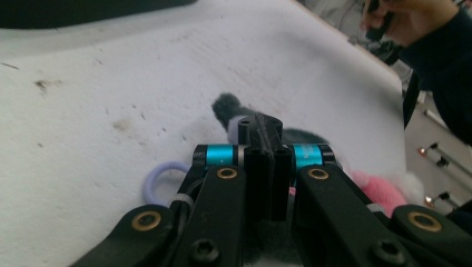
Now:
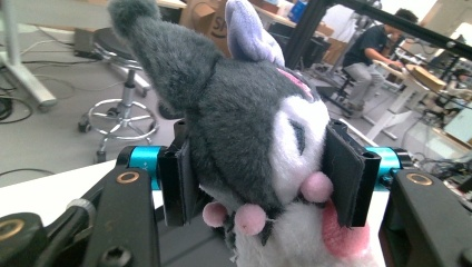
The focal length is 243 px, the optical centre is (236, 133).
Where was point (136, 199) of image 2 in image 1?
on the gripper
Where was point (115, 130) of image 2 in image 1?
out of view
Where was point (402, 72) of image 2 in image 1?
out of view
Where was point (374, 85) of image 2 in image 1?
out of view
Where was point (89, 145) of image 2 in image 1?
out of view
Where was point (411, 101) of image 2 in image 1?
out of view
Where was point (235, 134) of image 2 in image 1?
moved
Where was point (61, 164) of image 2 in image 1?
out of view
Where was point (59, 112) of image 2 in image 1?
out of view
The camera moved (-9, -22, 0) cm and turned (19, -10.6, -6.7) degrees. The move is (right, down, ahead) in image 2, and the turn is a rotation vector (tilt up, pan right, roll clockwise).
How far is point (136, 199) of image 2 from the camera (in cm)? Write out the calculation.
Match in image 1: it moves with the camera, so can't triangulate
Estimated depth ≈ 6.2 cm
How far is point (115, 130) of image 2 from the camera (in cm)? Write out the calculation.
Match in image 1: out of view, so can't triangulate
Estimated depth ≈ 120.0 cm
